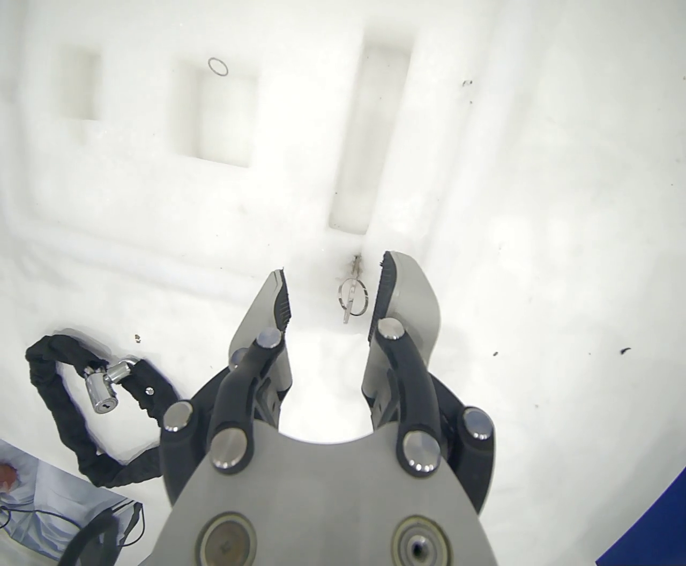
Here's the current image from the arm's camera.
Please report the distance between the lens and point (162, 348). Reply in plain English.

Approximately 23.6 cm.

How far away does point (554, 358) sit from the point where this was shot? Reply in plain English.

Depth: 18.0 cm.

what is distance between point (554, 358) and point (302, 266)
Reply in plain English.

~20.1 cm

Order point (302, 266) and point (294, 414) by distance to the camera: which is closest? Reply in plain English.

Pretty sure it's point (302, 266).

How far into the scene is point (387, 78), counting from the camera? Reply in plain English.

About 12.9 cm.

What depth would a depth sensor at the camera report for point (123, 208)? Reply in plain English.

Roughly 16.5 cm from the viewpoint.

